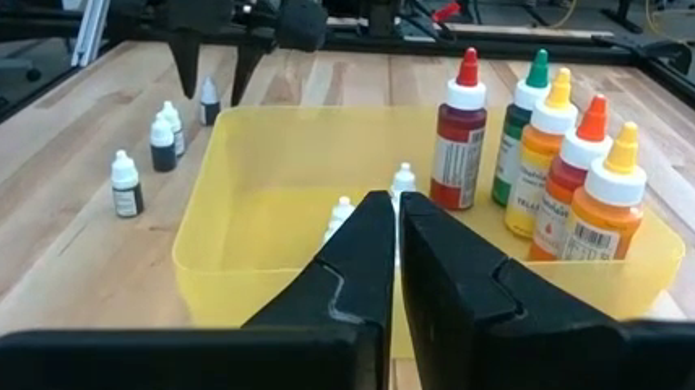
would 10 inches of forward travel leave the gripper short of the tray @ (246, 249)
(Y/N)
N
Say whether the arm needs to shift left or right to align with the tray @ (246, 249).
Left
